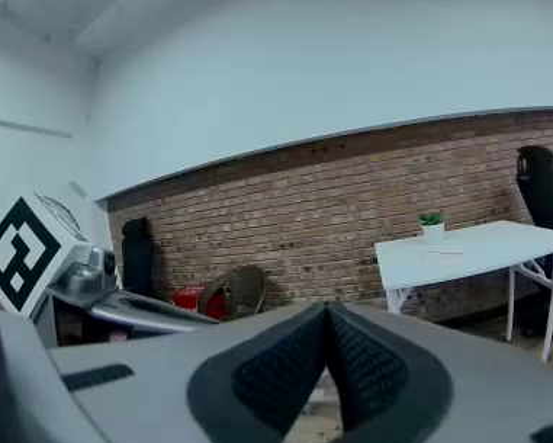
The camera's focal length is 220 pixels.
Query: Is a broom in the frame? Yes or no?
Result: No
